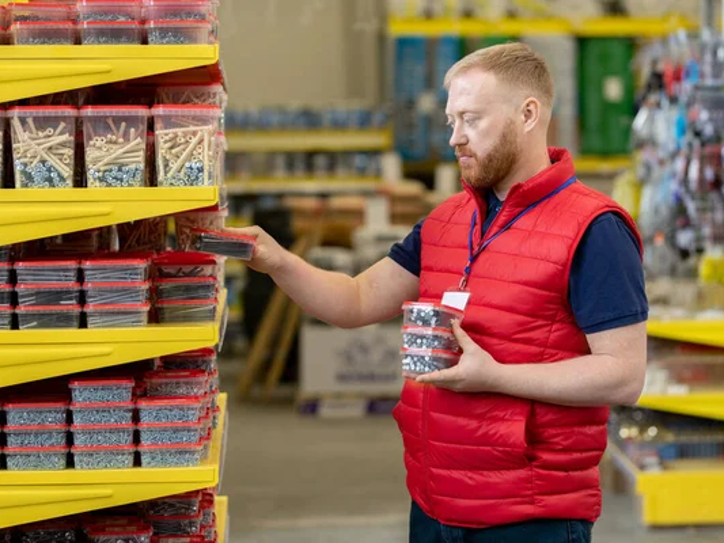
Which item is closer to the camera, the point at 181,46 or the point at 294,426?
the point at 181,46

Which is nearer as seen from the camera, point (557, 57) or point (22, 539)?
point (22, 539)

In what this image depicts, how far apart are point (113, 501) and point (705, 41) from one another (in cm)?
382

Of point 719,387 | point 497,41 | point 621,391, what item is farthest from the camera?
point 497,41

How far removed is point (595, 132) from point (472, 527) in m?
8.58

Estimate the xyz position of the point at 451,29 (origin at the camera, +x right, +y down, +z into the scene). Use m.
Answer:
(0.75, -2.02, 10.56)

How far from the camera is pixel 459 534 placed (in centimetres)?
247

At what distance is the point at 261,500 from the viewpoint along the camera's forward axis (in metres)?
5.96

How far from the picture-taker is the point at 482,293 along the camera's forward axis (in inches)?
96.7

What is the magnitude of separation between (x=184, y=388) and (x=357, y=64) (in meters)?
9.67

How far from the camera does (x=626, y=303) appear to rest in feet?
7.69

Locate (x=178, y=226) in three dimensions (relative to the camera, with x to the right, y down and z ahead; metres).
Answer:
(-0.40, -0.10, 2.80)

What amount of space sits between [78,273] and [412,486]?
804 mm

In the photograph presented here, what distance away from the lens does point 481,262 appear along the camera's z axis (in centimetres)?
248

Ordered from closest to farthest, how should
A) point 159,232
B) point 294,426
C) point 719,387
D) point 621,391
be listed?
point 621,391, point 159,232, point 719,387, point 294,426

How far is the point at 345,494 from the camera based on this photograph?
6.06 m

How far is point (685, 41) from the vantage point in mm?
5721

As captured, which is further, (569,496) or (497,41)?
(497,41)

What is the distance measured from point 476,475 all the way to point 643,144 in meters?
4.20

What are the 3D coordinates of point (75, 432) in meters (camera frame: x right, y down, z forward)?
(-0.57, 0.32, 2.54)

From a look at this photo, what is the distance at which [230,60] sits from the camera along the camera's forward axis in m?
11.9

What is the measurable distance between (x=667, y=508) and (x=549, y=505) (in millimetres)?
3061

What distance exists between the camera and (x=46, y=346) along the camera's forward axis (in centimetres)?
251
